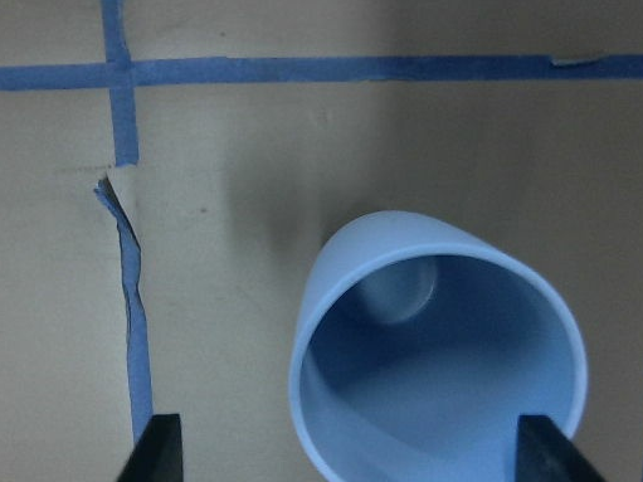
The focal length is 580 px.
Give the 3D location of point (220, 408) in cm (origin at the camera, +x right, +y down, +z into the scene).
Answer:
(-4.6, 7.7, 27.0)

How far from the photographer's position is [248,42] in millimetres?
231

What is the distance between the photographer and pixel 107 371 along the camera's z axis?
26.4 cm

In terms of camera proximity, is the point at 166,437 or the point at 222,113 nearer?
the point at 166,437

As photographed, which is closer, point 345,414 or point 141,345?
point 345,414

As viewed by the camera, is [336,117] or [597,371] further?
[597,371]

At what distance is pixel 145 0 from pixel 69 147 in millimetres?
67

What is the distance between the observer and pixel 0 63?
228 mm

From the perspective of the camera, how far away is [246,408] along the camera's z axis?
10.66 inches

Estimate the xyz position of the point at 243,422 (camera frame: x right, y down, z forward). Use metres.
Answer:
(-0.036, 0.084, 0.272)

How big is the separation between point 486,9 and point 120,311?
199mm

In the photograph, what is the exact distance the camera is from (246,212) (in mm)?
248

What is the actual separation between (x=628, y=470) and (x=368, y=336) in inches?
5.82

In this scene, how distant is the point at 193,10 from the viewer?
0.227 m

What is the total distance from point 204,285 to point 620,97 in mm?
192

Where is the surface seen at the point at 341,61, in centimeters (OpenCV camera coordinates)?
(0.8, -7.3, 23.4)

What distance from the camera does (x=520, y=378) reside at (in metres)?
0.189

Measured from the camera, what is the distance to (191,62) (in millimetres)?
232

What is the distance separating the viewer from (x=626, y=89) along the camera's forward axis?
0.242 metres

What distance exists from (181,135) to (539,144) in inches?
5.86

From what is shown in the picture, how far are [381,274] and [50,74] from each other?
0.161 m

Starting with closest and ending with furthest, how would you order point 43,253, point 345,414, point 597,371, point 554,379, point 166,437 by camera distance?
point 166,437 → point 554,379 → point 345,414 → point 43,253 → point 597,371

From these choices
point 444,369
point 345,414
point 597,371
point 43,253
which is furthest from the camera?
point 597,371
